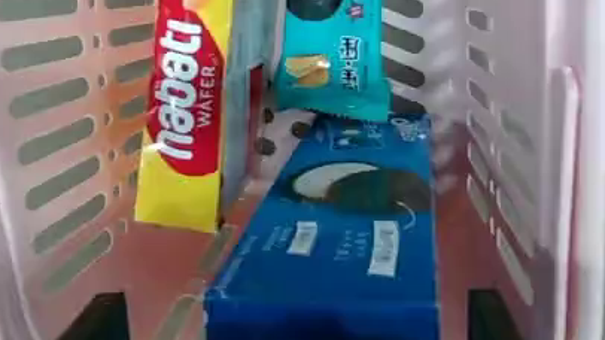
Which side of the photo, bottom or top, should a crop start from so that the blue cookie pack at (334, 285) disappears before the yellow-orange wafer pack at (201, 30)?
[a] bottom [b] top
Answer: [a] bottom
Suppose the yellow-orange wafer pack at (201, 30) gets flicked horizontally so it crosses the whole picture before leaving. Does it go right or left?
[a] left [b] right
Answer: [b] right
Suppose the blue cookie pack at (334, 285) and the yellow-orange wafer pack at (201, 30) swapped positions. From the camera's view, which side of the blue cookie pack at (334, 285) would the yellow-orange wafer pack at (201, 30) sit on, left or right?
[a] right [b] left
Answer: [a] right
